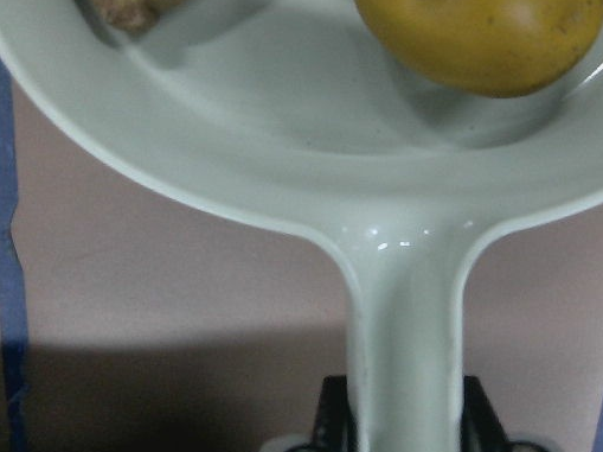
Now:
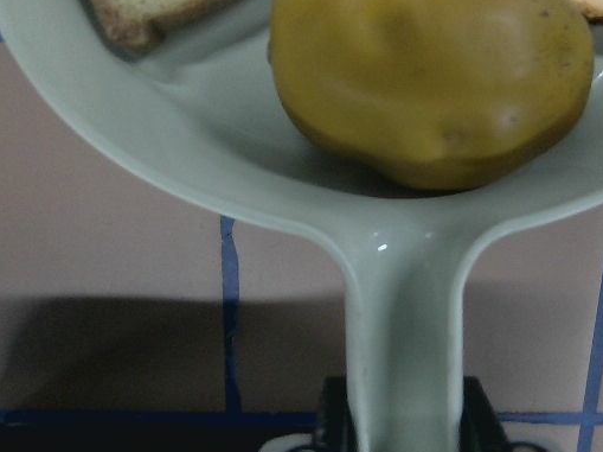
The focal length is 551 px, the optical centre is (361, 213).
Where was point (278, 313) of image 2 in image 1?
[100, 365]
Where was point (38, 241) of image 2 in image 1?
out of view
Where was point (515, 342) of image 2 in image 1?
hidden
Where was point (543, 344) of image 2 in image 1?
[523, 421]
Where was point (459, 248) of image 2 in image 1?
moved
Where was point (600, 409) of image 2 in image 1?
out of view
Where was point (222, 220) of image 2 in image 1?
out of view
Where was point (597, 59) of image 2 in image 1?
out of view
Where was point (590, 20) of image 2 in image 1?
out of view
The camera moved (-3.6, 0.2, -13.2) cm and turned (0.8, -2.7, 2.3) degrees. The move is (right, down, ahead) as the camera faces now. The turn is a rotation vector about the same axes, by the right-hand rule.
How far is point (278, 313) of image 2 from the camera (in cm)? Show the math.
Match in image 1: (100, 365)
Lens distortion: small
With the camera's turn undone = (100, 365) rotated by (-0.8, 2.7, -2.3) degrees = (136, 380)
Shift in x = 136 - 278 = -142 px
Pixels from centre = 136 - 361 = -225 px
Depth = (focal length * move right - pixels from centre * move ahead) / shift = (551 * (-3.6) - (-225) * (-13.2)) / (-142) = (-1983.6 - 2970) / (-142) = -4953.6 / (-142) = 34.9 cm
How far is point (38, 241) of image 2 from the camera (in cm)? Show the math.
Match in image 1: out of view, so can't triangulate
Estimated depth: about 32.9 cm
